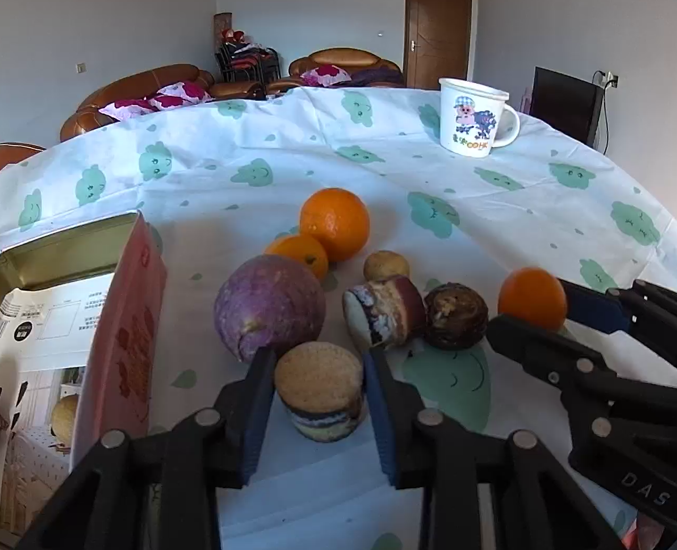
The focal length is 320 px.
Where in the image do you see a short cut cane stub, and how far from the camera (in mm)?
(319, 390), 108 mm

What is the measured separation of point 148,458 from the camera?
0.200 feet

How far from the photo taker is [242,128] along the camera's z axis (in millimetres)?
361

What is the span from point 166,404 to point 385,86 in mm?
3614

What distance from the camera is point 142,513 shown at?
0.051 meters

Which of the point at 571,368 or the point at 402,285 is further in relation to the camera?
the point at 402,285

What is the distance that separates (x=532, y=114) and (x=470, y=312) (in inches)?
88.75

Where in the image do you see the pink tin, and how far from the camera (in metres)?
(119,338), 0.111 metres

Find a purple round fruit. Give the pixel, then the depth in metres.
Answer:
[270, 305], 0.122 metres

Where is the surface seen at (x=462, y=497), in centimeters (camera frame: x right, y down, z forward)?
(2.6, 4.5, 5.0)

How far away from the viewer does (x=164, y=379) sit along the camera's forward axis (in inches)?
5.36

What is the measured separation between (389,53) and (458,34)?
102.2cm

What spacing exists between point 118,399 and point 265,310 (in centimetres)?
7.2

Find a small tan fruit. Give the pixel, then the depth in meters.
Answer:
(385, 265), 0.176 meters

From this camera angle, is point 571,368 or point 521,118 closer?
point 571,368

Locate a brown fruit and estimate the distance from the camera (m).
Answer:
(456, 315), 0.148 m

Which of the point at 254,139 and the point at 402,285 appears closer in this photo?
the point at 402,285

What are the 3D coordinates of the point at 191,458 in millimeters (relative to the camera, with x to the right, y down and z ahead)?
(-33, 42, 59)

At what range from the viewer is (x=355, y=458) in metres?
0.114

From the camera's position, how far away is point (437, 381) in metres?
0.143

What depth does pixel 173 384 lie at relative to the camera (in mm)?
135

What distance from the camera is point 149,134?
326 millimetres
